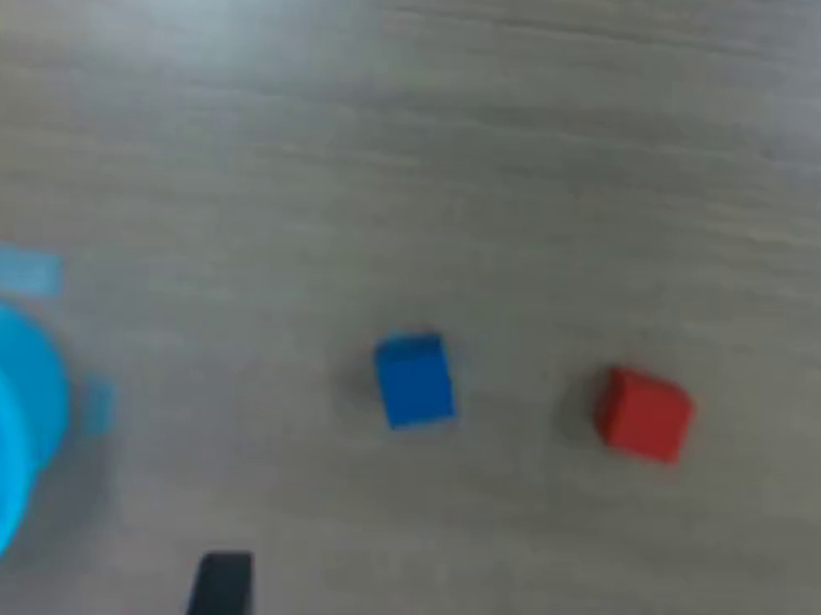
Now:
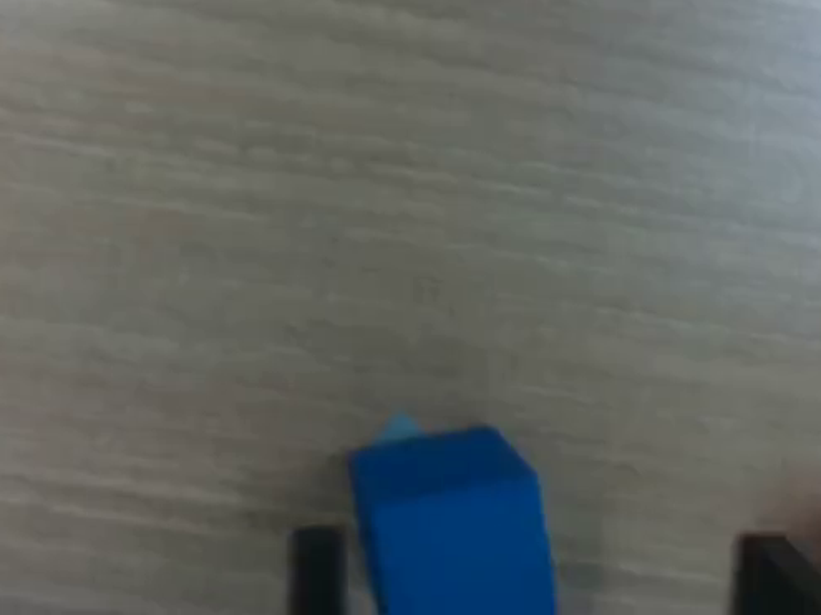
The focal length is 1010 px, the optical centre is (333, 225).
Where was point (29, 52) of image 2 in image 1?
[238, 180]
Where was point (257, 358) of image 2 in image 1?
[337, 303]
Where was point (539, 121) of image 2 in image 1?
[455, 197]
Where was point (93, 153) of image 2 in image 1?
[265, 220]
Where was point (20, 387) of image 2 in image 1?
[241, 316]
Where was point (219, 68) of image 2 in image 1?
[315, 182]
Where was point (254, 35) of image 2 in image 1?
[329, 168]
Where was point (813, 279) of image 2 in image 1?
[585, 261]
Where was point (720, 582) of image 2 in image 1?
[548, 397]
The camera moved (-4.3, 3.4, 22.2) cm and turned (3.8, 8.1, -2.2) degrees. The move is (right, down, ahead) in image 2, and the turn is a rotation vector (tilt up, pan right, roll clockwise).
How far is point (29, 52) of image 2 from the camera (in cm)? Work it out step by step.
Match in image 1: (238, 180)
Lens distortion: small
Corrected for the turn = (238, 180) rotated by (-3.8, -8.1, 2.2) degrees = (92, 240)
Parallax in y = 240 - 52 = 188 px
Pixels from centre = 240 - 225 = 15 px
Depth = (focal length * move down - pixels from centre * move ahead) / parallax = (1010 * 3.4 - 15 * 22.2) / 188 = (3434 - 333) / 188 = 3101 / 188 = 16.5 cm
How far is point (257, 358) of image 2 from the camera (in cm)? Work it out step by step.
Match in image 1: (337, 303)
Lens distortion: small
Corrected for the turn = (337, 303) rotated by (-3.8, -8.1, 2.2) degrees = (188, 369)
Parallax in x = 188 - 257 = -69 px
Pixels from centre = 188 - 333 = -145 px
Depth = (focal length * move right - pixels from centre * move ahead) / parallax = (1010 * (-4.3) - (-145) * 22.2) / (-69) = (-4343 - (-3219)) / (-69) = -1124 / (-69) = 16.3 cm
